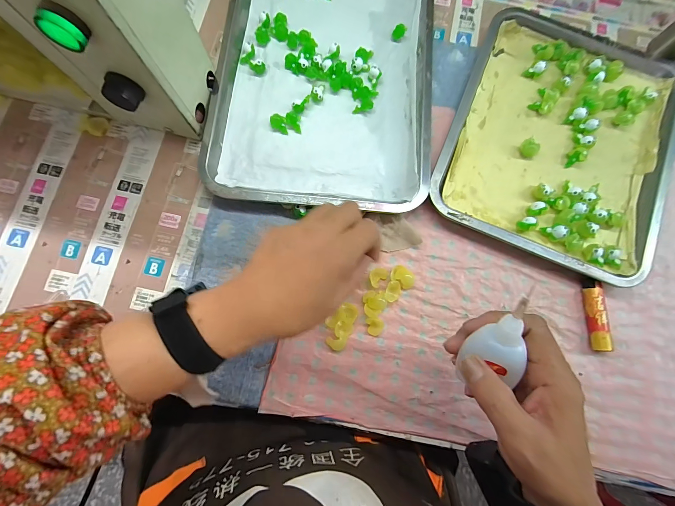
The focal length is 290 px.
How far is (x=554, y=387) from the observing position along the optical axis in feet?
0.661

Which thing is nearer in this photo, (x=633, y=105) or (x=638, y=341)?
(x=638, y=341)

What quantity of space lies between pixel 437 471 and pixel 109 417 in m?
0.363

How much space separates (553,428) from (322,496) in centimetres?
18.0

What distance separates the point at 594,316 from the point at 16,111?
0.725 meters

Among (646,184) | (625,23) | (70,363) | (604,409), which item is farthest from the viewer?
(625,23)

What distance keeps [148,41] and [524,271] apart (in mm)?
440

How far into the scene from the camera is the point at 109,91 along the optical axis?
0.269 metres

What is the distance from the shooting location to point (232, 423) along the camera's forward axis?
334mm

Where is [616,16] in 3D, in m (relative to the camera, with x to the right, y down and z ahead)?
(0.392, -0.333, 0.410)

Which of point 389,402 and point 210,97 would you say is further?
point 210,97

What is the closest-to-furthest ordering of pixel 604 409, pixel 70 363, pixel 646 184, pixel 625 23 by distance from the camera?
1. pixel 70 363
2. pixel 604 409
3. pixel 646 184
4. pixel 625 23

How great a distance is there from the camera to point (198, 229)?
0.338 meters

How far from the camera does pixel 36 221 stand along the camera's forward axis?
33.4 cm

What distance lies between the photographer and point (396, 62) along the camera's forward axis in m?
0.386

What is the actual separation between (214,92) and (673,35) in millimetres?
587

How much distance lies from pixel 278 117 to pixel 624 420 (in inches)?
20.05

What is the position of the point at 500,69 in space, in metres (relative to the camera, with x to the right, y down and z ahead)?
(0.217, -0.245, 0.390)

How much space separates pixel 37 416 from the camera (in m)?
0.149

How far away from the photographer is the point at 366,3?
400 mm

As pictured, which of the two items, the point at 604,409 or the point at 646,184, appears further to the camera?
the point at 646,184

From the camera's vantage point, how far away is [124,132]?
0.358 meters

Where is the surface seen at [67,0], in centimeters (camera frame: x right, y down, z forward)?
(-19.6, -18.3, 21.2)
